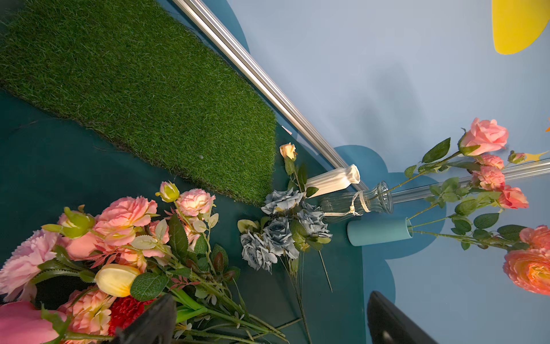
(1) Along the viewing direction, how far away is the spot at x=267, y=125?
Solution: Estimated at 55.6 cm.
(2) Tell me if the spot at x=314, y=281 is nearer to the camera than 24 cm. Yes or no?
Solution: No
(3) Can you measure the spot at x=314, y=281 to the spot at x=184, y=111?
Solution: roughly 54.2 cm
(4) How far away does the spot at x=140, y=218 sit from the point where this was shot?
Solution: I'd estimate 24.1 cm.
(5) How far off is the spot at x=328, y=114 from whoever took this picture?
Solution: Looks like 59.8 cm.
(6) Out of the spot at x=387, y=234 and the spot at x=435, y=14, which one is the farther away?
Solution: the spot at x=387, y=234
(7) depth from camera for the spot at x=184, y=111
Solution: 39.0 cm, roughly.
